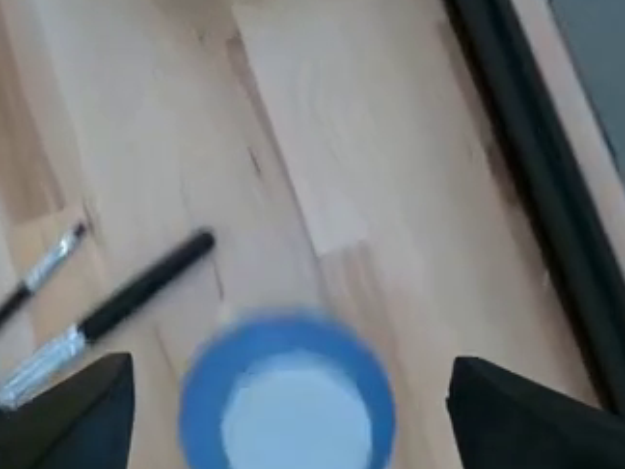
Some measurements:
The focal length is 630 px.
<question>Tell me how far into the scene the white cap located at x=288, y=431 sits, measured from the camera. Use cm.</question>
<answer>11 cm</answer>
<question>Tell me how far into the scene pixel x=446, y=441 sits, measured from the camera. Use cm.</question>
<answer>27 cm</answer>
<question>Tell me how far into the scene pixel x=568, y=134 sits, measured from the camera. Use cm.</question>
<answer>28 cm</answer>
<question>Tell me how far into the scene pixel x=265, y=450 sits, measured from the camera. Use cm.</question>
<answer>11 cm</answer>
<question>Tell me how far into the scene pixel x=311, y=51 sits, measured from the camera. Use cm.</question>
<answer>30 cm</answer>
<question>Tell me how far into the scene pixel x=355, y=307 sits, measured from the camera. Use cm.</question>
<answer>28 cm</answer>
